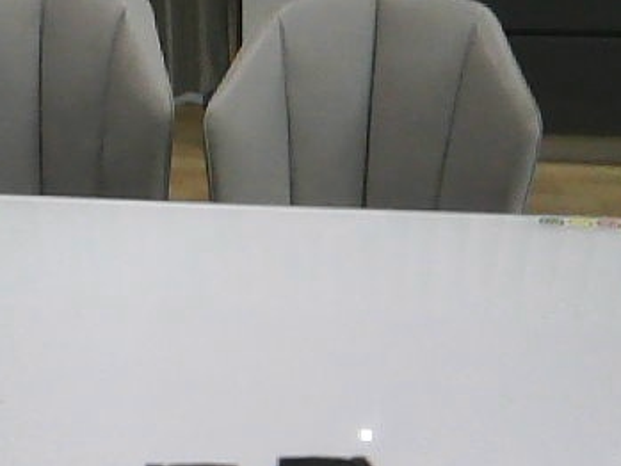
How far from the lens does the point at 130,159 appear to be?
4.419 feet

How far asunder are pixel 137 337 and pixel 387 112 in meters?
0.771

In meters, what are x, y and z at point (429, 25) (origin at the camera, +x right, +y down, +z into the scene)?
(0.174, -0.305, 1.346)

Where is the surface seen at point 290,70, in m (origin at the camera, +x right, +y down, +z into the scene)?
(-0.031, -0.244, 1.338)

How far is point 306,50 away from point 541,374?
805 millimetres

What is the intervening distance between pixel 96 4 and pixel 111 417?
0.967 meters

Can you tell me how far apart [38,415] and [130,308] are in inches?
6.32

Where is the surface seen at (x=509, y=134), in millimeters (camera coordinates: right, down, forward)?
(273, -135, 1254)

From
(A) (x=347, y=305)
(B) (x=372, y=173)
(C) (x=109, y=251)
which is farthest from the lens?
(B) (x=372, y=173)

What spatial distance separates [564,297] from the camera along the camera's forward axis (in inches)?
30.28

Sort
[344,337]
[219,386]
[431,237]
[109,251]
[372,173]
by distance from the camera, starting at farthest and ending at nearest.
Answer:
[372,173] > [431,237] > [109,251] > [344,337] > [219,386]

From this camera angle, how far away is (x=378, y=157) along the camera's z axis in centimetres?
137.8

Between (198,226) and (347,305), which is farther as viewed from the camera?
(198,226)

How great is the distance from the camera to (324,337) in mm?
691

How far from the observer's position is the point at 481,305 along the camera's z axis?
2.469 ft

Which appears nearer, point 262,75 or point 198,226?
point 198,226

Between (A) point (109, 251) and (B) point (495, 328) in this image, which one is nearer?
(B) point (495, 328)

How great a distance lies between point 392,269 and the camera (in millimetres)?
810

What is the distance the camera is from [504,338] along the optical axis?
70.0 centimetres

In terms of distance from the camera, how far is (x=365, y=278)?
0.792 m

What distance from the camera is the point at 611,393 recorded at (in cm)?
63.4

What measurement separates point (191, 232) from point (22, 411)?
1.090ft

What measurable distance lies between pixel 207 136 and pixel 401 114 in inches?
11.60
